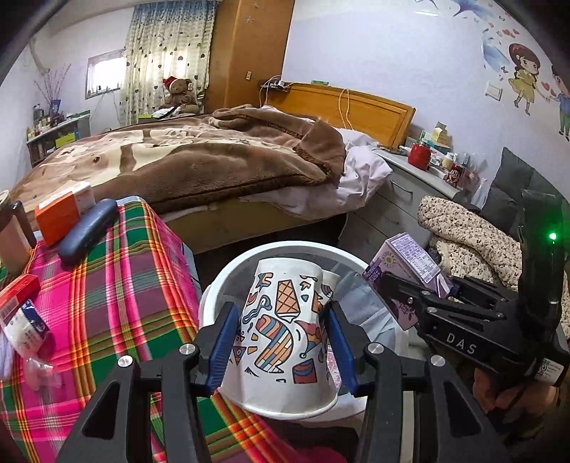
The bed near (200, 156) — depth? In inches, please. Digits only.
23
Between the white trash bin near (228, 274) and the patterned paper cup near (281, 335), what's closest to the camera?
patterned paper cup
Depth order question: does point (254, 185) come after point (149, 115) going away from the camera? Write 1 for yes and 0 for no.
0
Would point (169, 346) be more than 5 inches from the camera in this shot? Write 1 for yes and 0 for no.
1
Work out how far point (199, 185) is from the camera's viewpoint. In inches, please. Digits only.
22
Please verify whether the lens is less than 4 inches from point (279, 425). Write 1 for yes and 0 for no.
0
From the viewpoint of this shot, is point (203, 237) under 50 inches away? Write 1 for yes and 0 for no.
1
